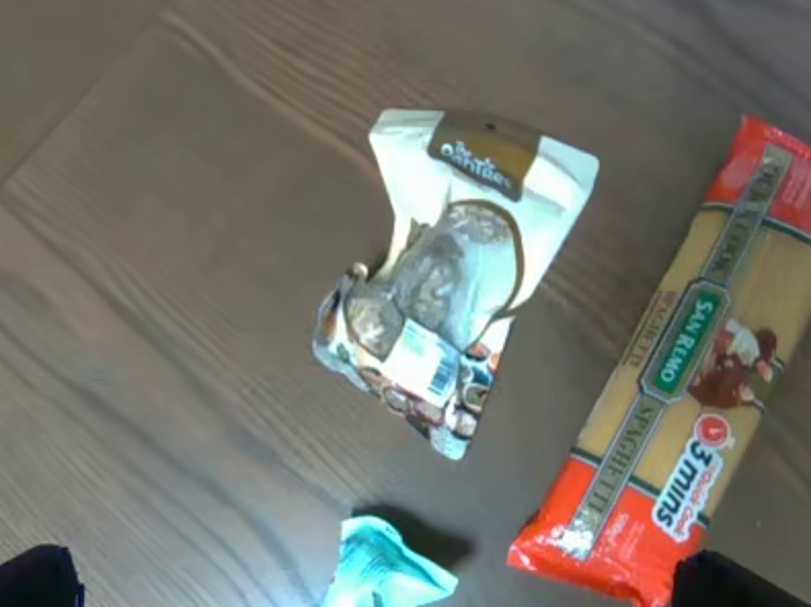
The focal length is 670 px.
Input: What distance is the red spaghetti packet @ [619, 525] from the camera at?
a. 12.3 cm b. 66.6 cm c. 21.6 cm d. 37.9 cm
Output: d
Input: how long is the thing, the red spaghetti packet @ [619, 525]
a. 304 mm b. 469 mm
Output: a
